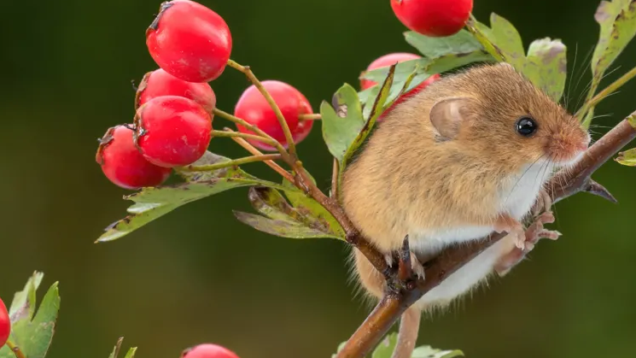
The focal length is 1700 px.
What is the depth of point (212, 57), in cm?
20.3
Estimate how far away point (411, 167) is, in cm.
28.0
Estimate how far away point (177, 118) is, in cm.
20.1
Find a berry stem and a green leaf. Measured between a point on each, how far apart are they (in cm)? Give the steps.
Berry stem: at (629, 74), depth: about 21.0 cm
Green leaf: at (177, 197), depth: about 20.7 cm
Difference across the image: about 5.7 cm
Depth difference = 21.0 - 20.7 = 0.3 cm
Distance = sqrt(difference across the image^2 + depth difference^2) = sqrt(5.7^2 + 0.3^2) = 5.7 cm
